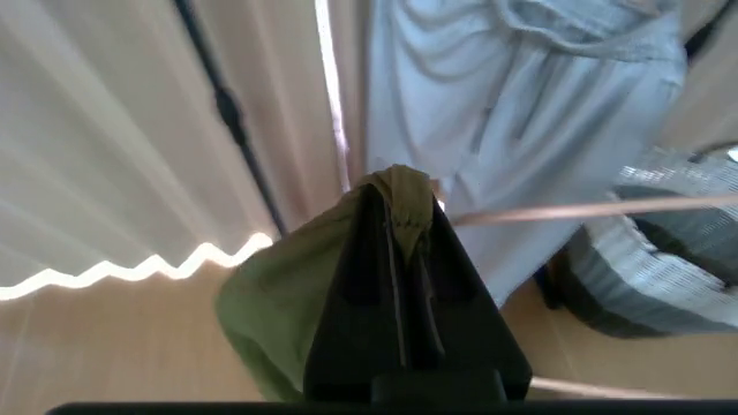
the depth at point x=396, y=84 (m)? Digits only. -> 0.73
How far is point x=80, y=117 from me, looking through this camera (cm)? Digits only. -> 78
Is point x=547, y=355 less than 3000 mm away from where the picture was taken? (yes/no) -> yes
